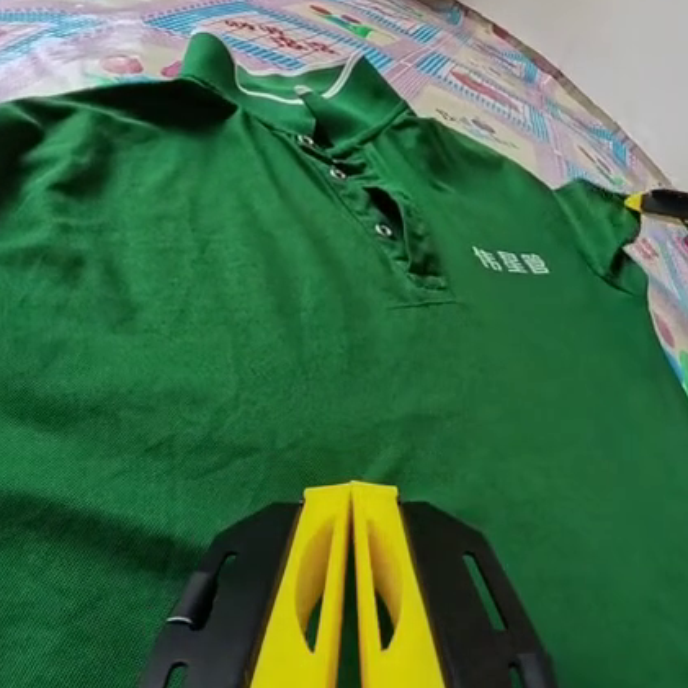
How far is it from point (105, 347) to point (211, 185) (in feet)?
0.44

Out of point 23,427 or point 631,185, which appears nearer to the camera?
point 23,427

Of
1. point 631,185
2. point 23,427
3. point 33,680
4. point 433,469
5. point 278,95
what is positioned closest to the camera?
point 33,680

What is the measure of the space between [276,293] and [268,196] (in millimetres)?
83

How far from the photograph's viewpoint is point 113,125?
0.27 m

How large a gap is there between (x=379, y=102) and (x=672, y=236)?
2.436ft

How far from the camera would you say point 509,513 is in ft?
0.72

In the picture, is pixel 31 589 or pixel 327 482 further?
pixel 327 482

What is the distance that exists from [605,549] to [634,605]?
1.74 inches

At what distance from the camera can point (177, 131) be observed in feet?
0.97

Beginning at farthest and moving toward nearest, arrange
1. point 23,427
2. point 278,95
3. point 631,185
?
1. point 631,185
2. point 278,95
3. point 23,427

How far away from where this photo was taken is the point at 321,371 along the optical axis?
0.733 ft

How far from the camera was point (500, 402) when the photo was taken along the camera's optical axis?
265 mm

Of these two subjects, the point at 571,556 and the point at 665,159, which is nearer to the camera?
the point at 571,556

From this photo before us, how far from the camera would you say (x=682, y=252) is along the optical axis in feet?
2.59

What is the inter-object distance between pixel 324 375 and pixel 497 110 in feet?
2.20

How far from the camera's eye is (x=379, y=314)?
0.27 metres

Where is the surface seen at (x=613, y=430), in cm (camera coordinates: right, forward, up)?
(20.4, 30.7, -5.4)

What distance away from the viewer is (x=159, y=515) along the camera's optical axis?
0.15 meters

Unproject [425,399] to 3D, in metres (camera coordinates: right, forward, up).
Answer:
(0.043, 0.241, -0.028)

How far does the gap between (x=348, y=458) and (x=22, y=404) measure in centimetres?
14.1

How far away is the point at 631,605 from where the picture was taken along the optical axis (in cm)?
21.7

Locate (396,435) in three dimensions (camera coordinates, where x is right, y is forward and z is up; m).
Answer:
(0.025, 0.219, -0.044)
